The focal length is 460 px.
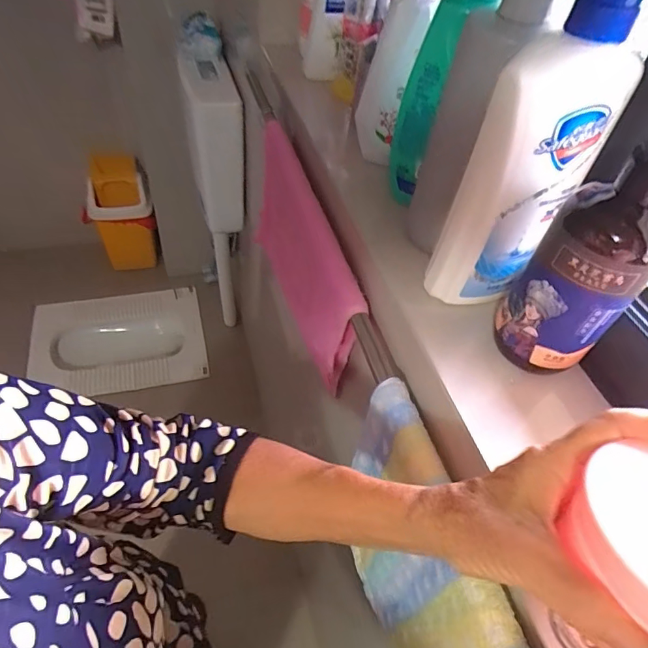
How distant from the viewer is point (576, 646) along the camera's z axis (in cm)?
20.2

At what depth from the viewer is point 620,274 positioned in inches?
11.26

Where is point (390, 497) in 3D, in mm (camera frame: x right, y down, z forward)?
(38, 99, 260)

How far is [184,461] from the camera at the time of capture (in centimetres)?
30.3

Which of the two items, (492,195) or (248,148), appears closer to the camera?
(492,195)

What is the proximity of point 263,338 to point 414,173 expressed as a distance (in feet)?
3.980

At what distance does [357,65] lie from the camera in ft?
2.043

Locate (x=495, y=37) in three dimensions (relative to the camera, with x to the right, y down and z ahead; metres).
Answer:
(0.119, -0.200, 0.330)

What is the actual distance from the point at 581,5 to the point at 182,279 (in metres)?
1.711

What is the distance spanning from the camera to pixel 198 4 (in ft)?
3.405

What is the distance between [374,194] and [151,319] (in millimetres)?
1362

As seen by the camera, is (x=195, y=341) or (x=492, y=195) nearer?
(x=492, y=195)

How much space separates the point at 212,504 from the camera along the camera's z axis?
0.303 m

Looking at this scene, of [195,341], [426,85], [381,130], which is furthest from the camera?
[195,341]

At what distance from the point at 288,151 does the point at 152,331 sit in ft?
4.003

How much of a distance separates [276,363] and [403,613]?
1.301 meters

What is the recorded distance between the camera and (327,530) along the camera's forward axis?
28.1cm

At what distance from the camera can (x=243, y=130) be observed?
1084 millimetres

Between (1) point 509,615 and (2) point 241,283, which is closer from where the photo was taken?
(1) point 509,615

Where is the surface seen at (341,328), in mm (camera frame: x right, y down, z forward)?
(17, 5, 471)

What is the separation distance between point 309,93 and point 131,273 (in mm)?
1358

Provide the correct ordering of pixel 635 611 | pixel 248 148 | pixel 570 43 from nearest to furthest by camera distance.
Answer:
pixel 635 611 → pixel 570 43 → pixel 248 148

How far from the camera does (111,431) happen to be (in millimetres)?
271
